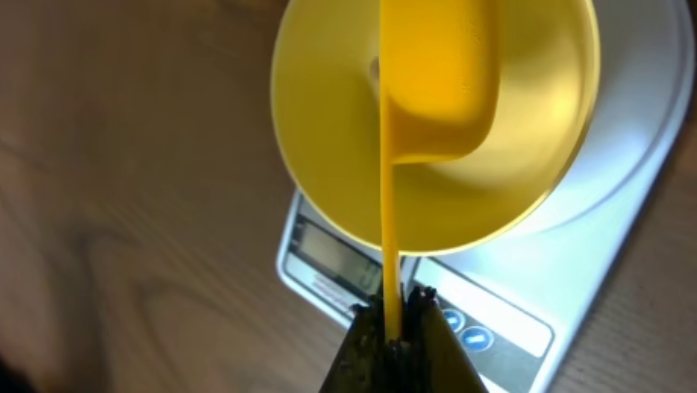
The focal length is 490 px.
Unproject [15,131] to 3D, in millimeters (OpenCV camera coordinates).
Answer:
(-308, -61, 474)

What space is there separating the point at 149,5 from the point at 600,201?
335mm

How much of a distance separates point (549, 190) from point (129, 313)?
13.64 inches

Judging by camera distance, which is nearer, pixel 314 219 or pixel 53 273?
pixel 314 219

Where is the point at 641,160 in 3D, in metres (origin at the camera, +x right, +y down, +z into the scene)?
(0.104, -0.013, 0.166)

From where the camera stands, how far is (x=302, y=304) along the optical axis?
0.296 meters

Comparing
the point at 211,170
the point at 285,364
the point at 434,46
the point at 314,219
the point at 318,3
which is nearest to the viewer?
the point at 434,46

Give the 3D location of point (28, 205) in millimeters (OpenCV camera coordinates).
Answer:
(-289, 7, 465)

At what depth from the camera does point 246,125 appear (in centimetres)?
31.5

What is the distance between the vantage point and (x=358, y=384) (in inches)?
2.81

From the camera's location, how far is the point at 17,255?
47.8 centimetres

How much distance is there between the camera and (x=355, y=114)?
0.703 feet

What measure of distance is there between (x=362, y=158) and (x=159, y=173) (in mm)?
209

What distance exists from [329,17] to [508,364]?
16.4 centimetres

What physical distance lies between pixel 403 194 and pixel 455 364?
132 millimetres

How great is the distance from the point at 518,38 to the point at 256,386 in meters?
0.258

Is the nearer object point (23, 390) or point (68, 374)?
point (68, 374)

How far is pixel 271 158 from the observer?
30.4 centimetres

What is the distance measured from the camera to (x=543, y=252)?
7.71 inches

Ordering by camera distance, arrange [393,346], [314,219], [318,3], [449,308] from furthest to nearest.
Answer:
[314,219]
[449,308]
[318,3]
[393,346]

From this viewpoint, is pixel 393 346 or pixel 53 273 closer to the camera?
pixel 393 346

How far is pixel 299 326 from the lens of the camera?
11.73 inches

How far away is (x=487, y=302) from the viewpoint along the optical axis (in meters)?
0.212
